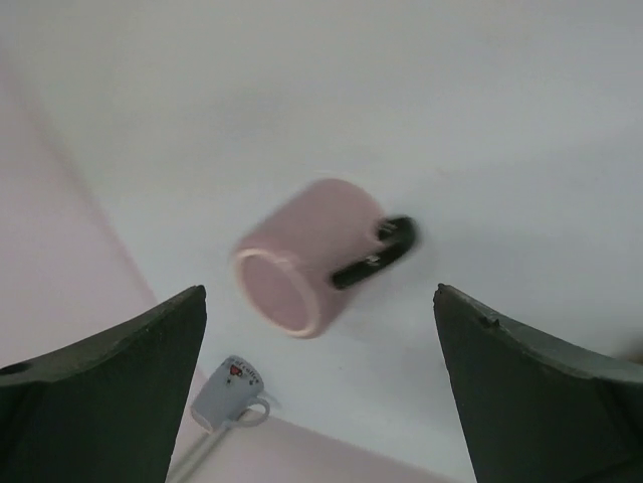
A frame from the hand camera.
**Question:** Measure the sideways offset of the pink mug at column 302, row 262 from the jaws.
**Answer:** 1 cm to the left.

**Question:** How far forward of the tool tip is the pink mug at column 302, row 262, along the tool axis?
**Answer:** ~6 cm.

